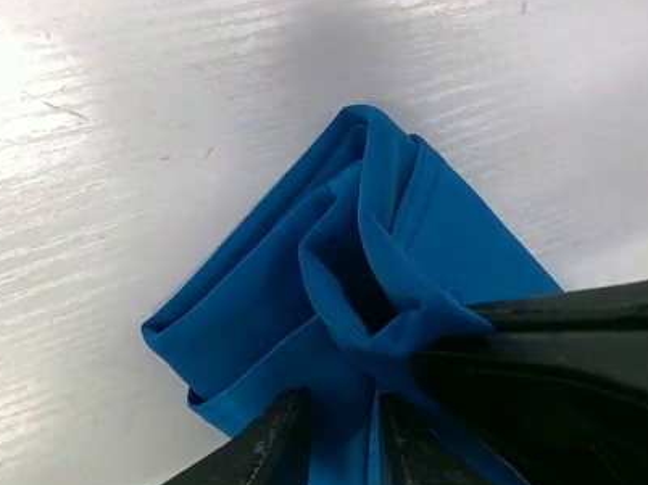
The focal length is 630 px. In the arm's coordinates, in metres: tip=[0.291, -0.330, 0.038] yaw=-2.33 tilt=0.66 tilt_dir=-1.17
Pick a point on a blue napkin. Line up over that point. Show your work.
Blue napkin: pixel (379, 273)
Spot straight below the gripper: (341, 401)
Error right in the image ≈ 0.000 m
Error up in the image ≈ 0.037 m
Image right, in the arm's axes = (cos(yaw), sin(yaw)) = (cos(-2.33), sin(-2.33)) = (-0.688, -0.725)
Image up, in the arm's axes = (-sin(yaw), cos(yaw)) = (0.725, -0.688)
Move = error right × image right + error up × image up = 0.000 × (-0.688, -0.725) + 0.037 × (0.725, -0.688) = (0.027, -0.025) m
Target = tip + move = (0.291, -0.330) + (0.027, -0.025) = (0.318, -0.355) m
Distance to move = √(0.027² + (-0.025)²) = 0.037 m
Lined up to begin with (within 0.02 m)? 0.037 ≥ 0.02, so no
